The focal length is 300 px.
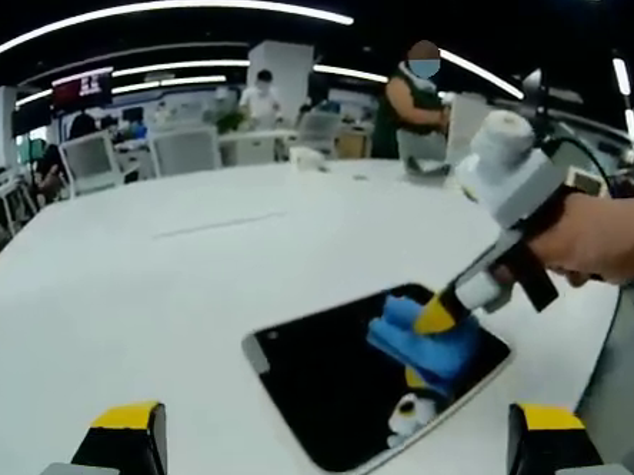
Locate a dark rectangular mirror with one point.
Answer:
(327,381)

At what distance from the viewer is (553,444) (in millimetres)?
53

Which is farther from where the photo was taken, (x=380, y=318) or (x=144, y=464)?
(x=380, y=318)

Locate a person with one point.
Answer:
(413, 96)

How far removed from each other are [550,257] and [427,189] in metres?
0.813

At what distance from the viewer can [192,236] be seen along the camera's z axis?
1.638 feet

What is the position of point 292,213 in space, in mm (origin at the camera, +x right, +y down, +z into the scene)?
(-51, -50, 618)

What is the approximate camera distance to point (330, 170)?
1.114m

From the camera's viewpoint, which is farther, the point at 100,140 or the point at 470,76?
the point at 470,76

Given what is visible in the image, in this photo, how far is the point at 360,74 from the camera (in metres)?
5.394

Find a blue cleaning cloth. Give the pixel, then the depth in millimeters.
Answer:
(420, 338), 248 millimeters

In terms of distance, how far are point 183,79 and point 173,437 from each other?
19.640 ft

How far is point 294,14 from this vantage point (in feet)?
12.901

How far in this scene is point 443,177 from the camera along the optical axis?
95.3 cm

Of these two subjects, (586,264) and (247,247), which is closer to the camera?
(586,264)

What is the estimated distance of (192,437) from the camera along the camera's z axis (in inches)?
6.53

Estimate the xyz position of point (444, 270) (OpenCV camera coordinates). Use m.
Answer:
(0.187, 0.045, 0.415)

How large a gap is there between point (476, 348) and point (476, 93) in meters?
6.384

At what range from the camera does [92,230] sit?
1.771 feet

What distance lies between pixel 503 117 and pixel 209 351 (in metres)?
0.308

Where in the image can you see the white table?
(142,295)
